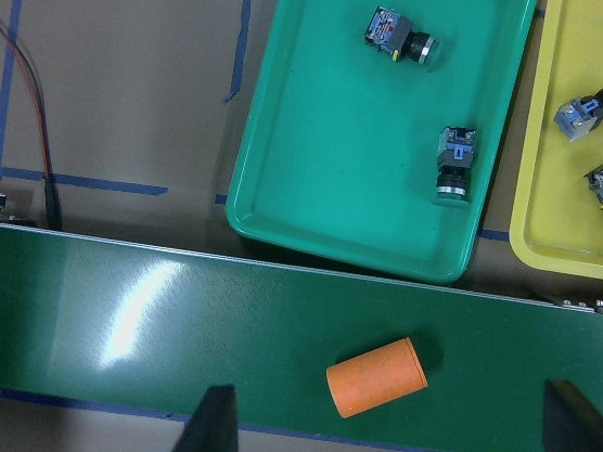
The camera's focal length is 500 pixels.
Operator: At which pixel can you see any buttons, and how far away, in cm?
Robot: 454,164, 49 cm
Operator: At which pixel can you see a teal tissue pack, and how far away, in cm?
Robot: not found
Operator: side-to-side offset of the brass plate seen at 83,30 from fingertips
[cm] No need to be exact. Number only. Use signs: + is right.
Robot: not in this picture
